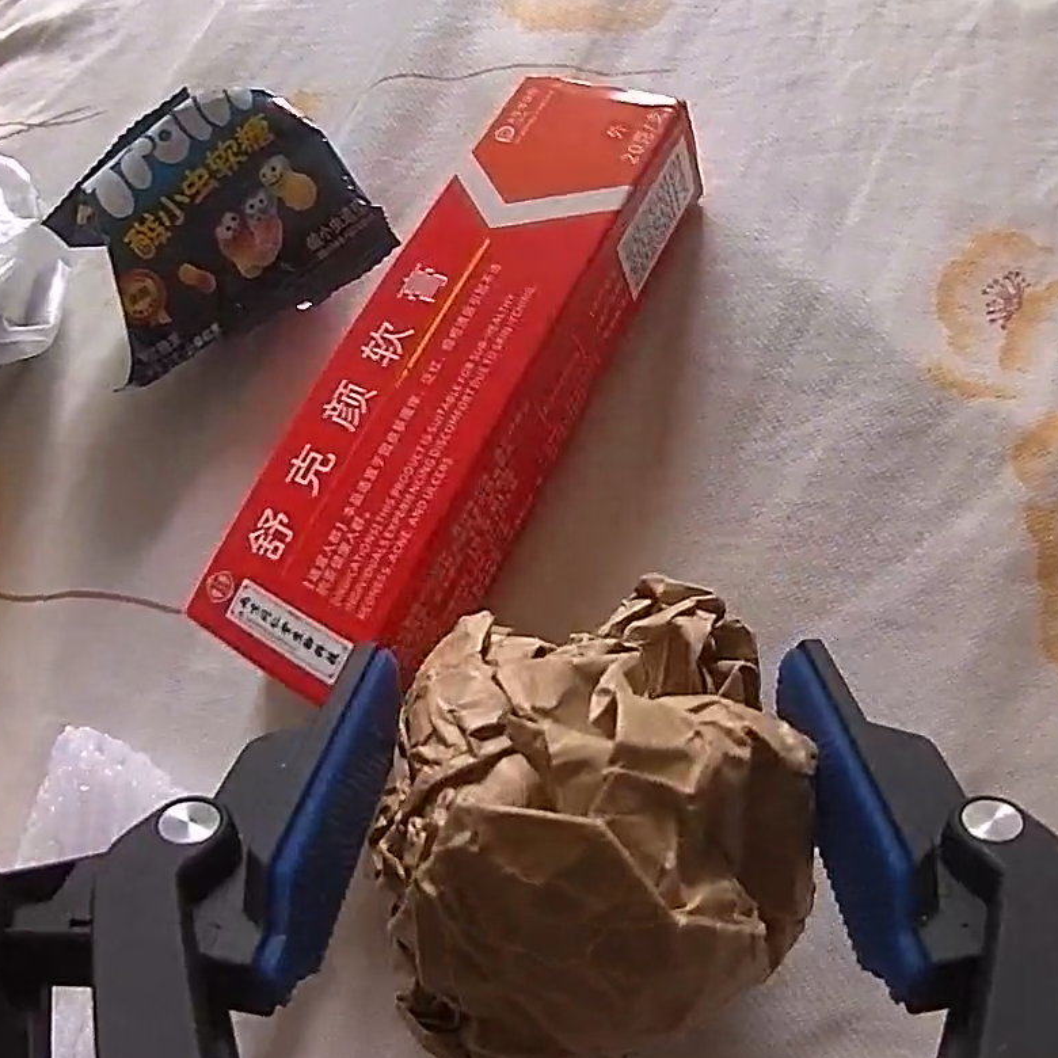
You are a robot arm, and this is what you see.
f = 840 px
[request] Tell me the distance from the viewpoint to the red carton at (381, 518). (Unit: cm) Number only.
[reply] 14.1
[request] Quick check: width of the red carton at (381, 518)? (Unit: cm) Number only.
[reply] 4.8
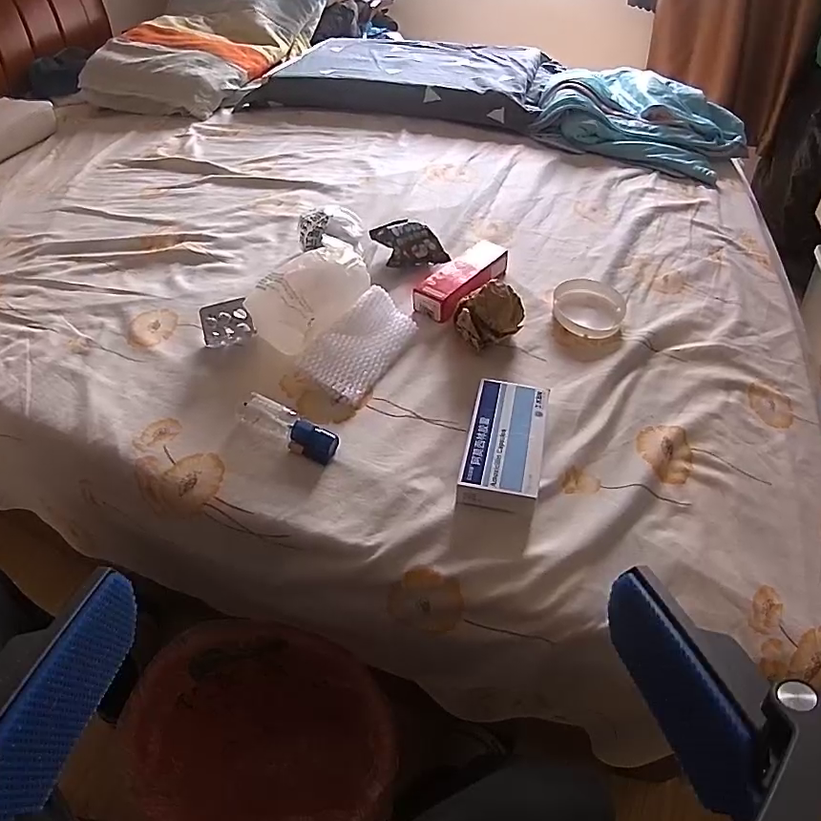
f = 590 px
[request] Tell me the distance from the viewpoint to the red carton at (440, 291). (Unit: cm) Number only.
[reply] 63.6
[request] Quick check: width of the white plastic container at (313, 286)? (Unit: cm) Number only.
[reply] 8.2
